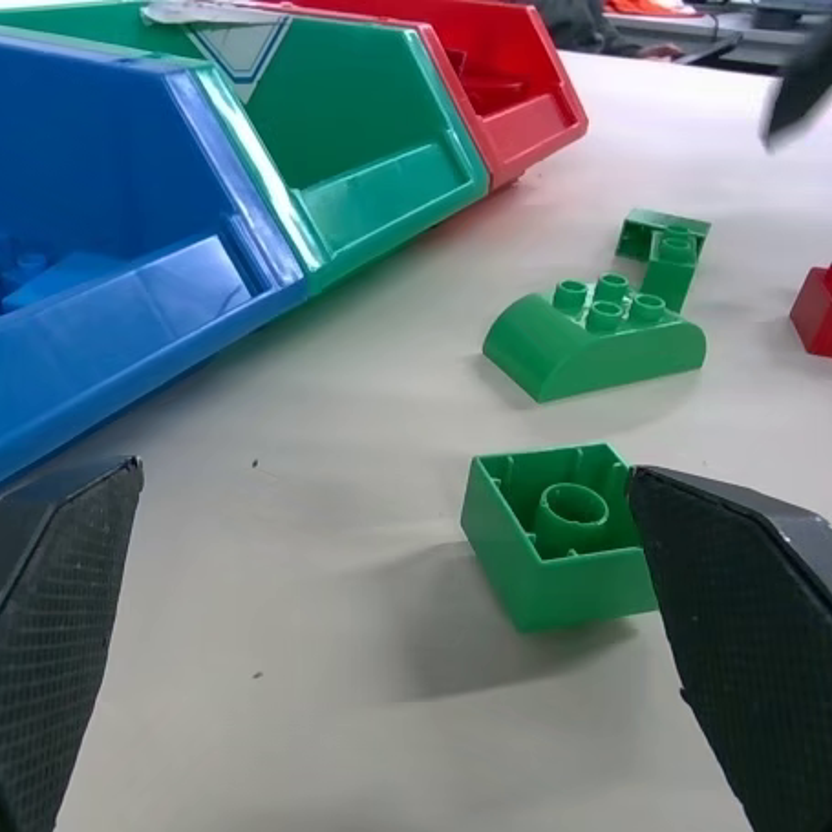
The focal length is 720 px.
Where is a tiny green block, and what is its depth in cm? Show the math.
Pixel: (549, 529)
Edges: (535, 453), (572, 626)
Size in pixels = √((572 - 535)² + (626 - 453)²) = 177 px
Actual size ≈ 3.4 cm
Depth = focal length × actual size / size in pixels = 720 × 3.4 / 177 = 13.8 cm
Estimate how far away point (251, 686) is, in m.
0.13
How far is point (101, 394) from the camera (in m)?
0.15
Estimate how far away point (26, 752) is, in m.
0.07
